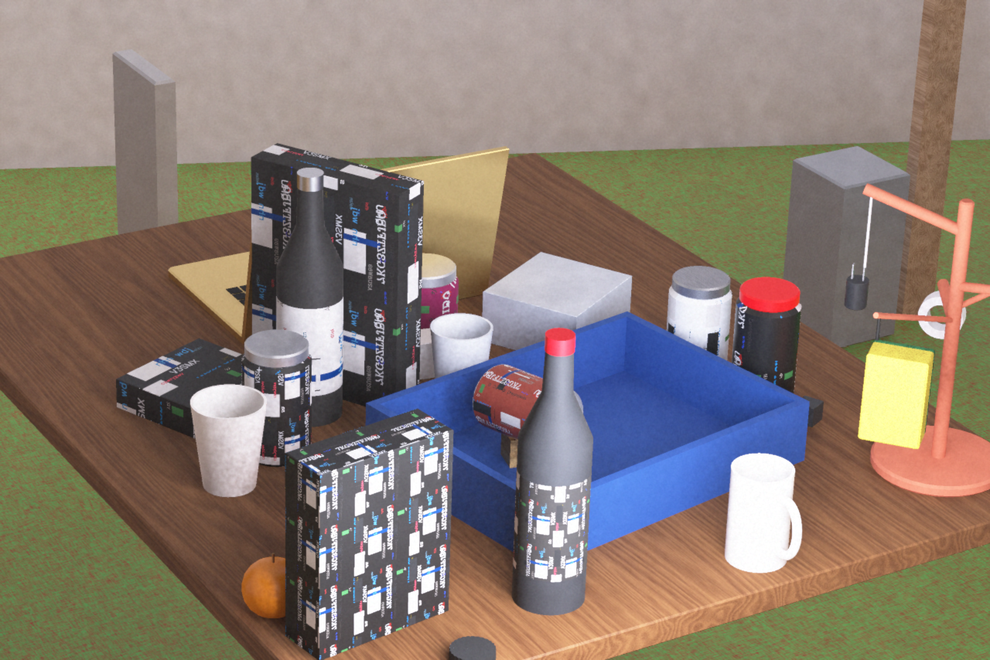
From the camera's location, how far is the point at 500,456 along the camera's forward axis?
3.139 metres

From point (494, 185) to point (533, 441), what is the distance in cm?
73.4

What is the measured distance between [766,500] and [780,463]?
61 mm

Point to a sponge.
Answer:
[896, 393]

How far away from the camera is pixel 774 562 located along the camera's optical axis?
2.928m

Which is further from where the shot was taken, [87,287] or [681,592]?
[87,287]

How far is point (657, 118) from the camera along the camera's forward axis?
5877mm

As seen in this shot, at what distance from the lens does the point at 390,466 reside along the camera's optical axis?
2.710 meters

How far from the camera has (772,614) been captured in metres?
4.203

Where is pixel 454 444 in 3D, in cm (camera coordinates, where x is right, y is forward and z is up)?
(-4.6, 316.0, -13.1)

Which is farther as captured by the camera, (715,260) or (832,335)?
(715,260)

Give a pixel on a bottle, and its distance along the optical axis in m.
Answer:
[553,490], 2.774 m

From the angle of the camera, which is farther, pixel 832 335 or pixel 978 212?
pixel 978 212

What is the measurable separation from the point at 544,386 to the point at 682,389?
54.2 centimetres

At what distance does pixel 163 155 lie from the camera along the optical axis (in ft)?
14.419

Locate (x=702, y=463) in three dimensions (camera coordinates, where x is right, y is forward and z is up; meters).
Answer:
(0.227, 3.037, -0.146)

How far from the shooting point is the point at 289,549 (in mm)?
2734

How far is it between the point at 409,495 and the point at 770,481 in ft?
1.416

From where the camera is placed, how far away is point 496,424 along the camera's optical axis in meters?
3.075
